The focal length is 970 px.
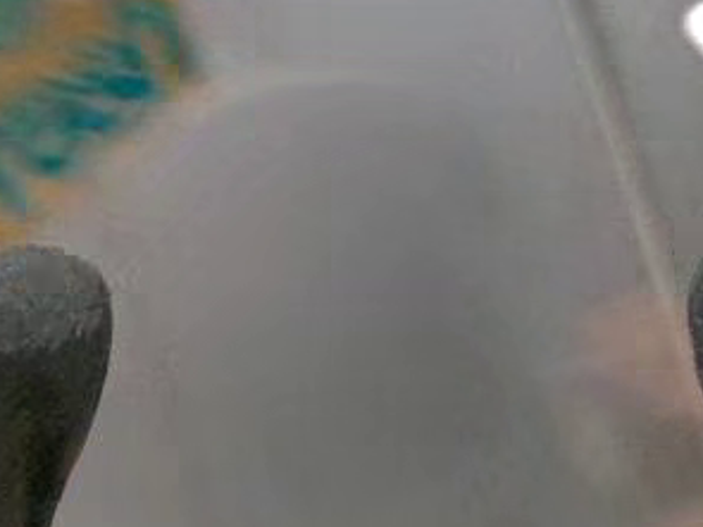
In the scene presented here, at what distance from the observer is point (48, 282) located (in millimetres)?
90

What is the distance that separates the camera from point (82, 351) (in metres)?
0.092

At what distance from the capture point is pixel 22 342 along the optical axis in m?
0.080

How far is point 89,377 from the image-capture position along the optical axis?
0.096m
